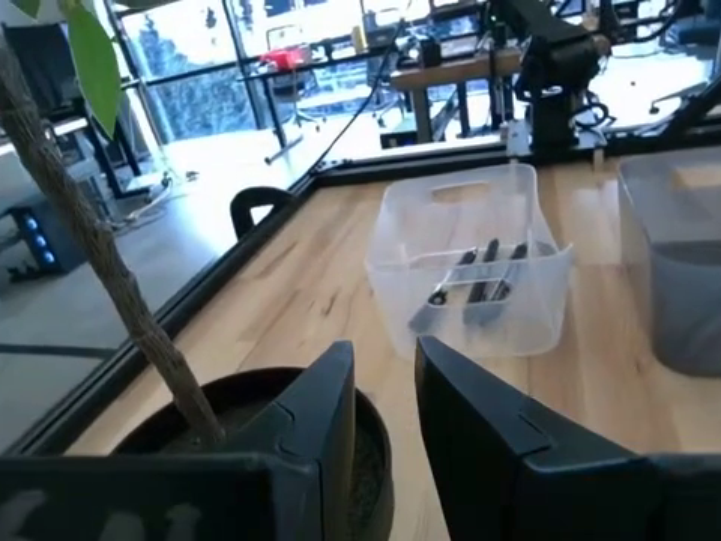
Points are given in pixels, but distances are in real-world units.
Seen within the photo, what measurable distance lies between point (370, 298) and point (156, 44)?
4.56 m

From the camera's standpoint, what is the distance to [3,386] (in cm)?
194.8

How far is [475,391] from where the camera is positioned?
79mm

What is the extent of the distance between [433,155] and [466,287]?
1.670 feet

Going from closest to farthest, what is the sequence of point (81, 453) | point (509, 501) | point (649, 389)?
point (509, 501)
point (649, 389)
point (81, 453)

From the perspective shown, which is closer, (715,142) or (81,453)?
(81,453)

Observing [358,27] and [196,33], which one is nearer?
[358,27]

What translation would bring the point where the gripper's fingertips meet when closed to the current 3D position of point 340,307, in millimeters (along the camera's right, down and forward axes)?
(-25, 16, 361)

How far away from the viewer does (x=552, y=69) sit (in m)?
0.63

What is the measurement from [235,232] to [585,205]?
487 millimetres

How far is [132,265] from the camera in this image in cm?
283.7

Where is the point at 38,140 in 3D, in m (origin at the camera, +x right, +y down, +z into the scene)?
(-0.085, -0.034, 0.123)

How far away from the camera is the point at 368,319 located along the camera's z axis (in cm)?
44.2

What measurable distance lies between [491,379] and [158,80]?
4.92m

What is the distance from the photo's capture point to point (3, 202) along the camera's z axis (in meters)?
2.93

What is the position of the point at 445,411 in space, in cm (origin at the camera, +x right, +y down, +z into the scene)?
(1.4, 2.4, 8.4)

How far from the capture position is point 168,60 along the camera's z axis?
421.1cm

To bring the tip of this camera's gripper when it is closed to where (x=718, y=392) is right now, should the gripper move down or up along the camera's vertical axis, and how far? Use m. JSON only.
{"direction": "down", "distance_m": 0.054}

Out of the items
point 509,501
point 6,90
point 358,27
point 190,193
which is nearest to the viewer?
point 509,501

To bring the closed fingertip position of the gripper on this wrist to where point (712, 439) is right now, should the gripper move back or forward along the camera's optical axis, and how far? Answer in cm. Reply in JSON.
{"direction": "forward", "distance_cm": 16.4}

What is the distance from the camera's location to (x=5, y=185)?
3190 mm

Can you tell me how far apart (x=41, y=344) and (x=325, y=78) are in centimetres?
278.4

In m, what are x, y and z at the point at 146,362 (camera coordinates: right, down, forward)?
(-0.199, 0.086, 0.439)

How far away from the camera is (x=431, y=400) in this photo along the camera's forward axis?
91 mm

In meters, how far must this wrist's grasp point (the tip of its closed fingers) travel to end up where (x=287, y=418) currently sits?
0.04

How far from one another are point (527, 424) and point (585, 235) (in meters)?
0.49
